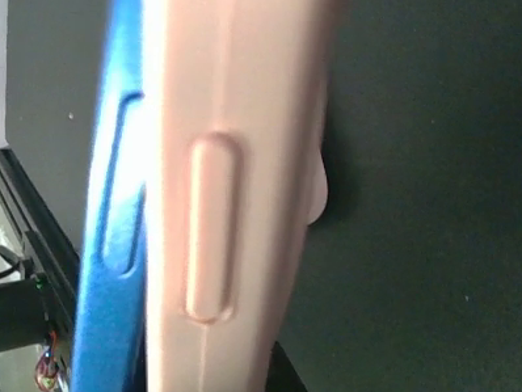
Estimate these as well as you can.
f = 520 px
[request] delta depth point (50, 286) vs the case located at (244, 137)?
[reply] 0.419 m.
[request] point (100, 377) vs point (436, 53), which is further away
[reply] Point (436, 53).
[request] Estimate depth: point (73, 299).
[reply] 0.431 m.
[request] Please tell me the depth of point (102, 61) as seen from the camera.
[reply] 0.351 m.
